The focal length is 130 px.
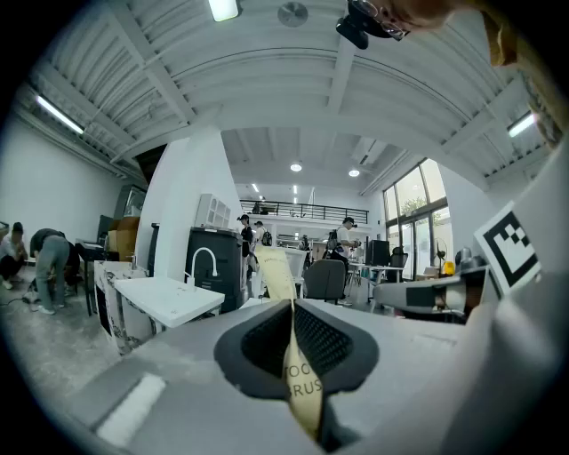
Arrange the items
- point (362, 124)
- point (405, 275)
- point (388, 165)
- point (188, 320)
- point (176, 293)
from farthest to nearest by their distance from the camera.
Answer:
point (388, 165) > point (405, 275) > point (362, 124) > point (176, 293) > point (188, 320)

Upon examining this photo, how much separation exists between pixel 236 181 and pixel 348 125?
6267mm

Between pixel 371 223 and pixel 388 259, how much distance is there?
4.532 meters

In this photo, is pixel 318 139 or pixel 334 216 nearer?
pixel 318 139

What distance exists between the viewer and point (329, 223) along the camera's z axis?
20.673ft

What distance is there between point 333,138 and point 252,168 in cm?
418.2

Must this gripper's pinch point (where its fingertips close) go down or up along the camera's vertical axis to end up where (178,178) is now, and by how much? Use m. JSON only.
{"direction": "up", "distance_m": 0.574}

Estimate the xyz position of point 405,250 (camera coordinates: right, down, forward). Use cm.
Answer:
(432.0, 74.4, 389.2)

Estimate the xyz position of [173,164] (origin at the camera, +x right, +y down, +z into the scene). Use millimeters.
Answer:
(-1660, -958, 1516)

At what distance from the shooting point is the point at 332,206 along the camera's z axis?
6.436 meters

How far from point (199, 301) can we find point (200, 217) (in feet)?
7.642

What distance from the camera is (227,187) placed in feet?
11.789

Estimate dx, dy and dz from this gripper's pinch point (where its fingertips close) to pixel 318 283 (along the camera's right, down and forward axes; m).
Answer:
(0.304, 0.466, 1.123)

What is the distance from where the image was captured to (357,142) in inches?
168.80

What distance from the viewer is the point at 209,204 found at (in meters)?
2.568

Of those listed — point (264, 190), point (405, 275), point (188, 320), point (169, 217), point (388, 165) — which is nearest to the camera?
point (188, 320)

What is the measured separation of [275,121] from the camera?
1.331 metres

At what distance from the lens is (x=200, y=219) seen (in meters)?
2.507

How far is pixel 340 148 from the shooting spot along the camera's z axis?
483.4 centimetres

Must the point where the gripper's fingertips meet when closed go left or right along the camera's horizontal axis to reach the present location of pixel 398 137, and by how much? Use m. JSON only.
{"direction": "right", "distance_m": 1.374}

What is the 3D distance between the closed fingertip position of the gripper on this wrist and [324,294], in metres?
1.318

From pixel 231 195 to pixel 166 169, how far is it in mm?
2423

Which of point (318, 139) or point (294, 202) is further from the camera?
point (294, 202)

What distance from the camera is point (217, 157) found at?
9.529 ft

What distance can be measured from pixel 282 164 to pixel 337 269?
6438mm

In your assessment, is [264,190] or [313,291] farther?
[264,190]

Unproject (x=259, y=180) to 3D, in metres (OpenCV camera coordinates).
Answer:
(-1.378, -2.463, 6.447)
